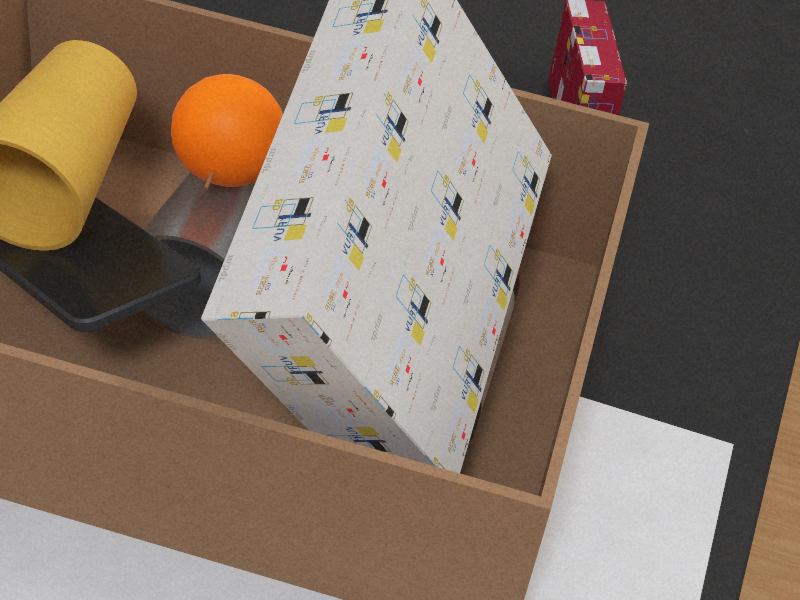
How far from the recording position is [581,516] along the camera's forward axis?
877mm

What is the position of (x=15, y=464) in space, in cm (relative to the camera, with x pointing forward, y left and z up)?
(81.7, 19.9, -8.5)

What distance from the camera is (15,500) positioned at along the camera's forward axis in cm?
84.0

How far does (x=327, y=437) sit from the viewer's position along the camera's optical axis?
74.2cm

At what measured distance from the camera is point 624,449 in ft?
3.001

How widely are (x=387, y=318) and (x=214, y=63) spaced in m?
0.303

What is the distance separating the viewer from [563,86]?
3.624 ft

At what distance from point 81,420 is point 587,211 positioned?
0.364 meters

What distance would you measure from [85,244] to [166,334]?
0.295 feet

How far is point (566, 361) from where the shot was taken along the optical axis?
0.954 metres

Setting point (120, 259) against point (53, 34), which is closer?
point (120, 259)

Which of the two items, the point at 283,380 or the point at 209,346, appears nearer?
the point at 283,380

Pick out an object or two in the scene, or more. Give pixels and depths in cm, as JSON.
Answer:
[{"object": "phone", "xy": [101, 272], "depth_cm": 84.1}, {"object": "box", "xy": [587, 59], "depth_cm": 105.7}]

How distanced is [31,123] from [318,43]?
0.157m

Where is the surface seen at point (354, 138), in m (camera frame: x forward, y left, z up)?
(0.745, 0.021, 0.076)

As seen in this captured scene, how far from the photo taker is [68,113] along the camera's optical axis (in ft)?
2.756

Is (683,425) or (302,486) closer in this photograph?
(302,486)

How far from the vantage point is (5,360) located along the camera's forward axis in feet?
2.492
